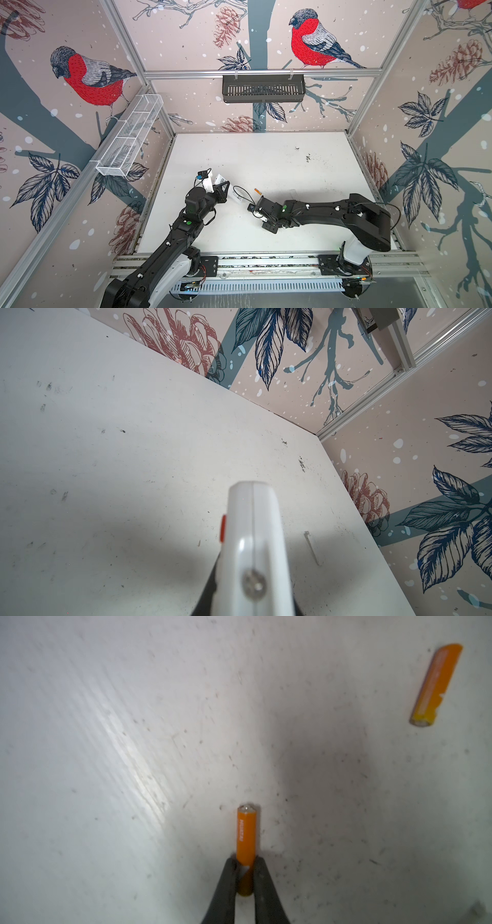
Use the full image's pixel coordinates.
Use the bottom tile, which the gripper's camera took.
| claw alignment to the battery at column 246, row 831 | Right: 0.2 cm, up: 2.0 cm |
